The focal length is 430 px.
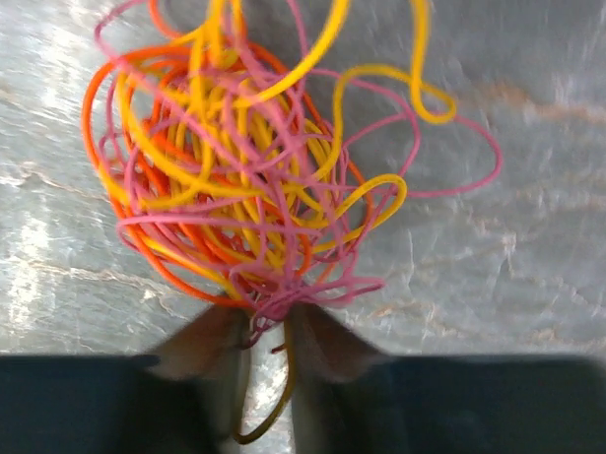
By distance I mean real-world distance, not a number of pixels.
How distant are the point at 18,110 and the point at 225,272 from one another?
86 mm

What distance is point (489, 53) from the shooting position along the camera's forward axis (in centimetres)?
12.3

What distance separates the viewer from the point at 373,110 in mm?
131

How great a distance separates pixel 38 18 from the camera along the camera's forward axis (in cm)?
11.4

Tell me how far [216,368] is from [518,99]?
4.60 inches

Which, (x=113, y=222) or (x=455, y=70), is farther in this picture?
(x=113, y=222)

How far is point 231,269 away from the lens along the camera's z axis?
113 mm

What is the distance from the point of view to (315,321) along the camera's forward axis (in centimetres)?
9.7

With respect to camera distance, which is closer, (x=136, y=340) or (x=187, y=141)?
(x=187, y=141)

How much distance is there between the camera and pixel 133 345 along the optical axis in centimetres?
18.5

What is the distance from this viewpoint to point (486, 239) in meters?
0.157

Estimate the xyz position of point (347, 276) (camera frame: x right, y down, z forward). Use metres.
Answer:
(0.016, 0.019, 0.163)

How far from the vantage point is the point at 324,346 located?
82mm

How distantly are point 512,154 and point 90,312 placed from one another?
0.171 metres

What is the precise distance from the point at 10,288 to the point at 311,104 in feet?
0.472

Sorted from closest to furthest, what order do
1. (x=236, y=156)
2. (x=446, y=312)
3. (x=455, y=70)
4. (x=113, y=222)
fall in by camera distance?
(x=236, y=156), (x=455, y=70), (x=113, y=222), (x=446, y=312)

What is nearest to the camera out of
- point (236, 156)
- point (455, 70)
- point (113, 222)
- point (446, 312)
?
point (236, 156)

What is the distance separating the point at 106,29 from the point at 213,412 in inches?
4.37

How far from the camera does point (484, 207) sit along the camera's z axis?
0.149 meters

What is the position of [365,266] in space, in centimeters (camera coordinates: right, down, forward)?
(2.3, 1.5, 16.2)

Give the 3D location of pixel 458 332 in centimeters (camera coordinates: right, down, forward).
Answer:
(6.4, 4.4, 18.1)

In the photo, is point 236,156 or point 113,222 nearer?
point 236,156

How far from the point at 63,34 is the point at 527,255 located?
6.67 inches
